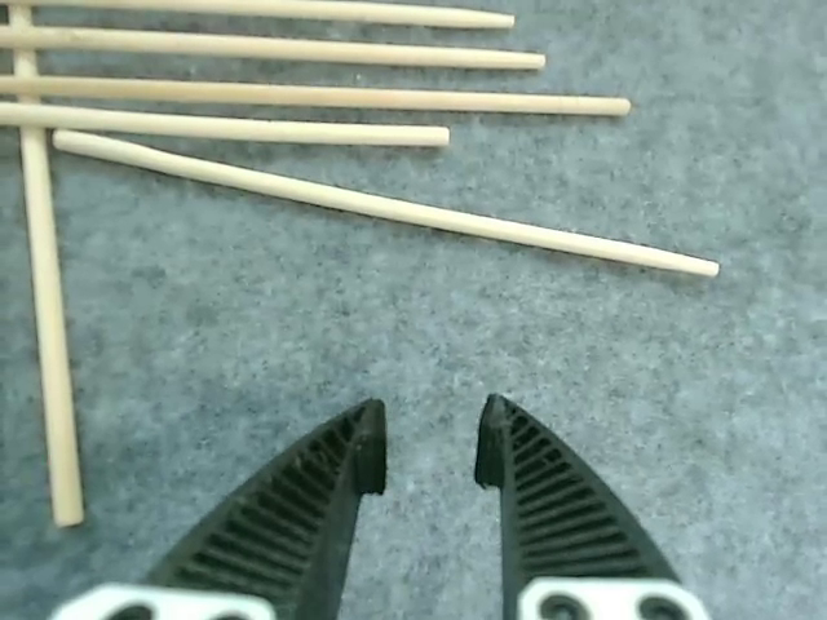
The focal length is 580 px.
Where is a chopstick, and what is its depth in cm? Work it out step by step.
Location: (98, 147)
Endpoints: (53, 139), (716, 273)
Size in the image = √((716 − 53)² + (273 − 139)²) = 676 px
Physical size ≈ 19.3 cm
Distance from the camera = focal length × physical size / size in the image = 580 × 19.3 / 676 = 16.6 cm
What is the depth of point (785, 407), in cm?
17.4
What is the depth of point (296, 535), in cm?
9.0
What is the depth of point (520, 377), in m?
0.162
